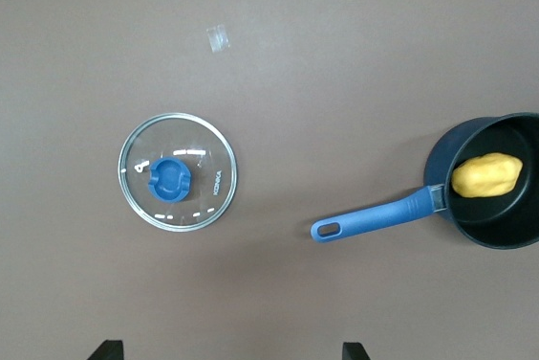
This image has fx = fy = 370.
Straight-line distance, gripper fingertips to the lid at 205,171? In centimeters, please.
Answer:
39.7 centimeters
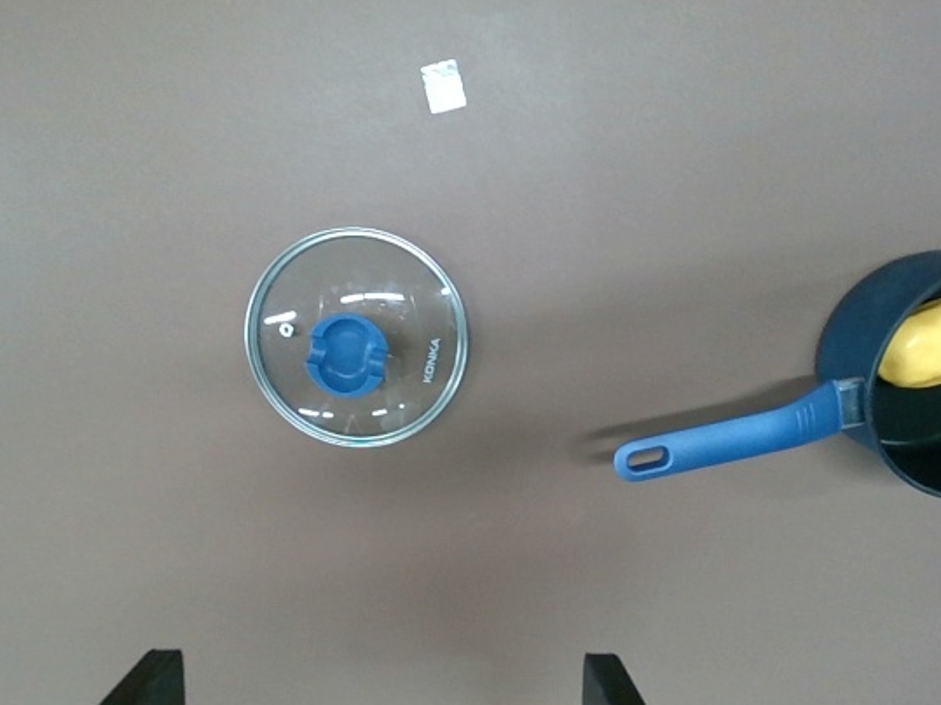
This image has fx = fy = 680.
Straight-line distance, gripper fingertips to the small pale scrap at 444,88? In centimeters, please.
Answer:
42.5 centimeters
